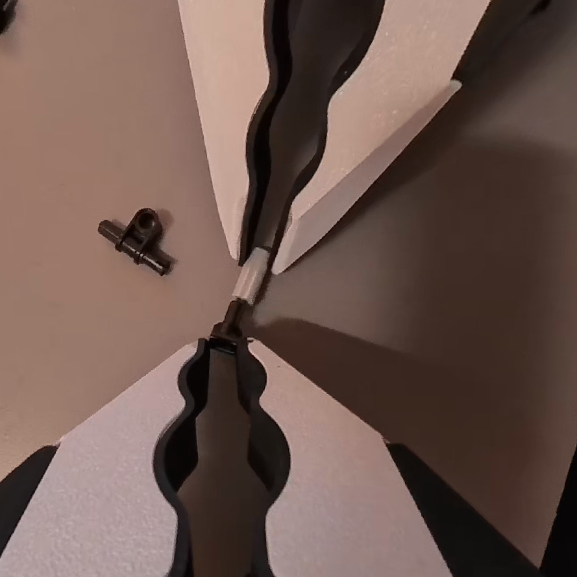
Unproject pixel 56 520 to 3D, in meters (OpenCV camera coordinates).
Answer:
(-0.035, 0.035, 0.070)

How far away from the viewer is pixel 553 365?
0.563 ft

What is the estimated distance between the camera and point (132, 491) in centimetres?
7.7

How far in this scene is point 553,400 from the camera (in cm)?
16.9

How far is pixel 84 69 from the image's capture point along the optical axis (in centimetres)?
17.6

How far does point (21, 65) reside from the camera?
174mm

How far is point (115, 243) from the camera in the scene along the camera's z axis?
0.530 ft

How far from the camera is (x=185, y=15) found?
0.127 meters

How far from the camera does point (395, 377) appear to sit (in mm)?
164

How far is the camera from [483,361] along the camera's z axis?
0.169 metres

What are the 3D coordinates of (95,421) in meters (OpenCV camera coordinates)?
(-0.037, 0.026, 0.093)
